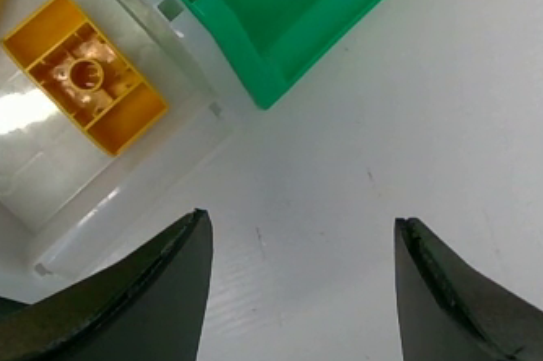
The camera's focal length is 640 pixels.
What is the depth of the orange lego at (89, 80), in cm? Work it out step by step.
Physical span ≈ 6.4 cm
Endpoints: (30, 17), (141, 136)
Apparent span = √((141 − 30)² + (136 − 17)²) = 163 px
Distance = focal length × physical span ÷ apparent span = 640 × 6.4 ÷ 163 = 25.1 cm
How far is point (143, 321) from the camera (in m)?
0.095
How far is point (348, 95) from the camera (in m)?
0.321
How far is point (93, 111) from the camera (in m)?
0.248
